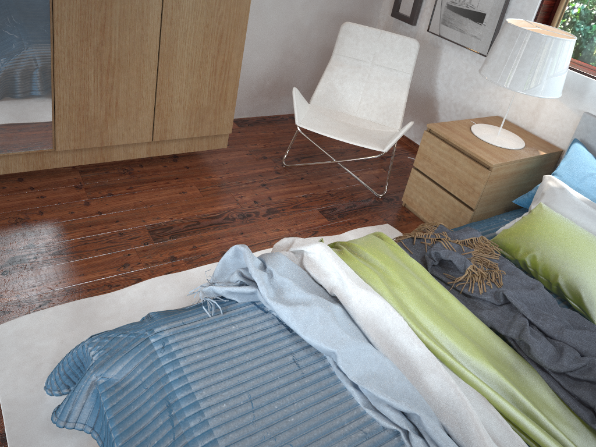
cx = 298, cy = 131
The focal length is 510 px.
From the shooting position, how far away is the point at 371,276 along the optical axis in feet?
5.42

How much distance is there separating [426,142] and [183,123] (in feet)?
4.13

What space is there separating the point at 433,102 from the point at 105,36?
214cm

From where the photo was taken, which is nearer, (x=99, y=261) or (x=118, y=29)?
(x=99, y=261)

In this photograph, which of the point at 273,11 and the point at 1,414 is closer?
the point at 1,414

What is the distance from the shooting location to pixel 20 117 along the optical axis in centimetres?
215

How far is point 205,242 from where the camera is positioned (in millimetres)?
2261

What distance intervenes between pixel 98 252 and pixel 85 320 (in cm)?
37

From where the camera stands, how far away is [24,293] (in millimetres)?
1827

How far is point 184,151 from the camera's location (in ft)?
8.86

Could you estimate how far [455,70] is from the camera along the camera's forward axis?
3240 mm

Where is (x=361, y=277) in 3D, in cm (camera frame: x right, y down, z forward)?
(21, 48, 165)

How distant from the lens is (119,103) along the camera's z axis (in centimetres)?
234

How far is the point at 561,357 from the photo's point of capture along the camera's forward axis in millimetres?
1450

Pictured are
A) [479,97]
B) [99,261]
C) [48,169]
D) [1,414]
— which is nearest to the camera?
[1,414]

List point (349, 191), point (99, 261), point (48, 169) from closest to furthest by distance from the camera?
point (99, 261)
point (48, 169)
point (349, 191)

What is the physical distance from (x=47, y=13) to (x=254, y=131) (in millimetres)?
1589

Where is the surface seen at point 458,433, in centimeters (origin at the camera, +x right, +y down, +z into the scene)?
(40, 75, 125)

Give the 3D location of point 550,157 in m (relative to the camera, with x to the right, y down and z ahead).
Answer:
(1.31, 0.14, 2.64)

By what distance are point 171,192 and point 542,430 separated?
72.8 inches

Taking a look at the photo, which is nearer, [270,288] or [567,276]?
[270,288]

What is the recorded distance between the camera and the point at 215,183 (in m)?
2.71

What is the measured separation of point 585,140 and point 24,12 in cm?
264
